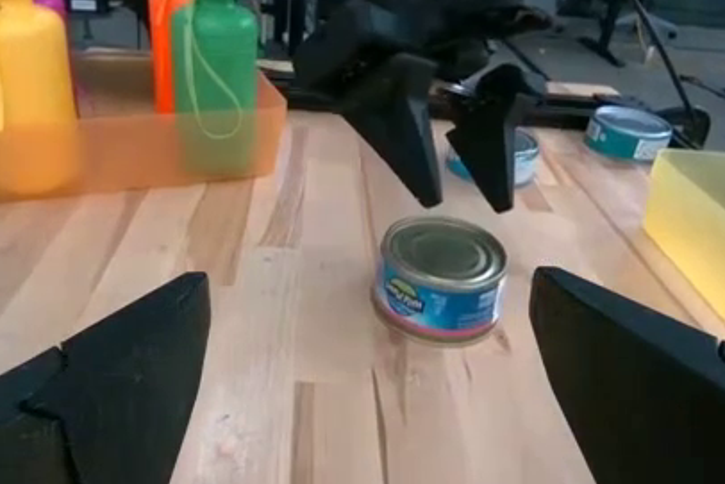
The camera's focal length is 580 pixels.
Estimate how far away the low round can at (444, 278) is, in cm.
35.3
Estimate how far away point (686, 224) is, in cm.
43.3
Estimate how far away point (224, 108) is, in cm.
49.6
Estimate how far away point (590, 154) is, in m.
0.626
